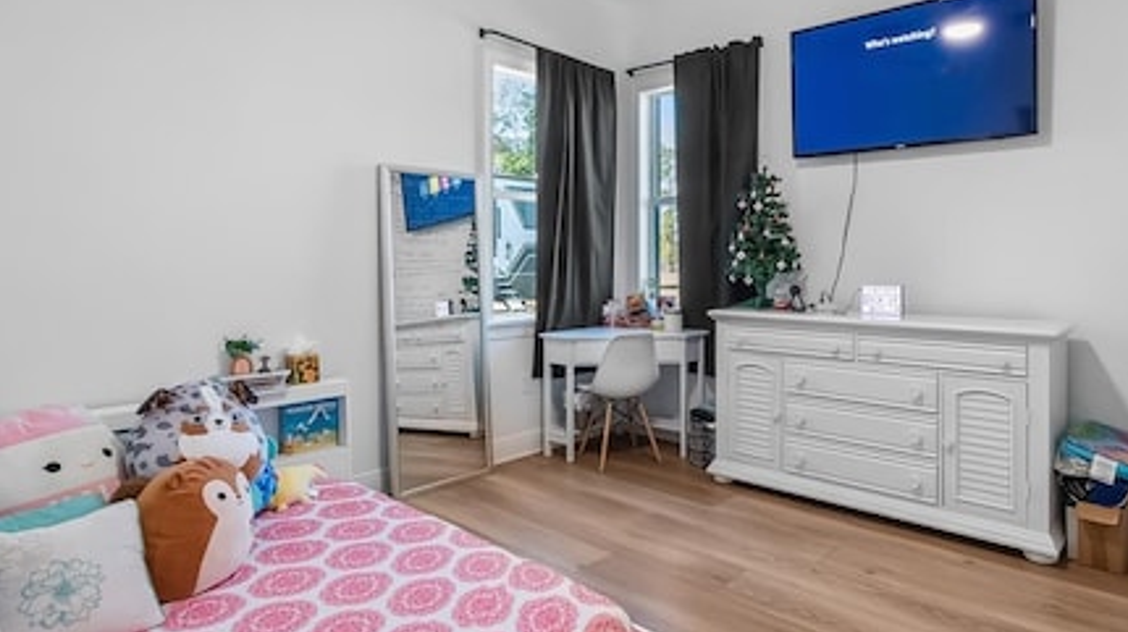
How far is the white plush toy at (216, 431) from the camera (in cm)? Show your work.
Edge pixels: (179, 426), (265, 451)
Real size ≈ 29.2 cm
Size in the image = sqrt((265 - 179)^2 + (451 - 426)^2) = 90 px
Focal length ≈ 700 px
Depth = focal length * real size / size in the image = 700 * 29.2 / 90 = 227.1 cm
